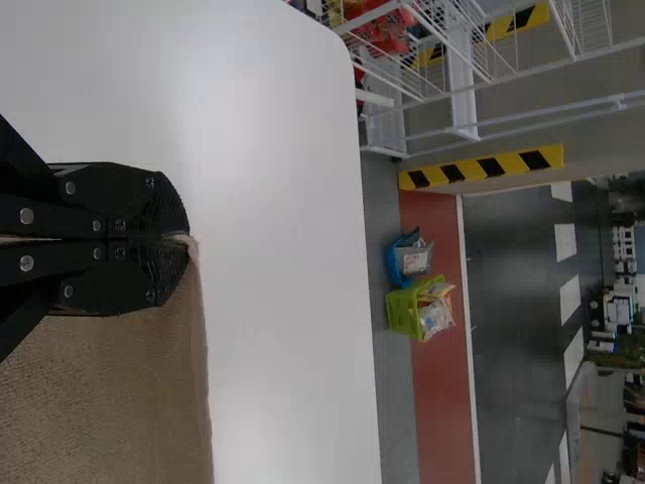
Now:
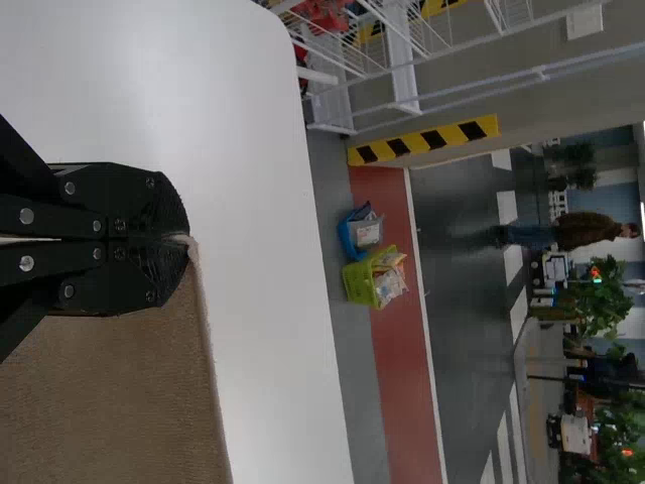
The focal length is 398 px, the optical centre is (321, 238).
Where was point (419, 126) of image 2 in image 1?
[476, 153]
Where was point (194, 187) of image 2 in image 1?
[234, 215]
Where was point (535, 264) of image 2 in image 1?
[595, 304]
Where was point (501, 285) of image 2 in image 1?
[555, 325]
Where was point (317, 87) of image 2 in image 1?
[373, 108]
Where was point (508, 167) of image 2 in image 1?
[568, 199]
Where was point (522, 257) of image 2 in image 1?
[580, 295]
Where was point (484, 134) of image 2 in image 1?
[547, 165]
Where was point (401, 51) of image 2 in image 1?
[462, 76]
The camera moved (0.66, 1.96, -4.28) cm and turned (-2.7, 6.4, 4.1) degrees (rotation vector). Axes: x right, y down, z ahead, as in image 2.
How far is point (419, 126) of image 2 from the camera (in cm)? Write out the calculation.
In image 1: (476, 153)
Lens distortion: small
Without the rotation = (476, 153) rotated by (2.7, -6.4, -4.1) degrees = (421, 127)
Disparity in x = 421 - 419 = 2 px, too small to triangulate
Estimated depth ~ 199.4 cm
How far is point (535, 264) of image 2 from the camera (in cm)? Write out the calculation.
In image 1: (595, 304)
Lens distortion: small
Without the rotation = (595, 304) rotated by (2.7, -6.4, -4.1) degrees = (536, 264)
Disparity in x = 536 - 535 = 1 px, too small to triangulate
Estimated depth ~ 862.1 cm
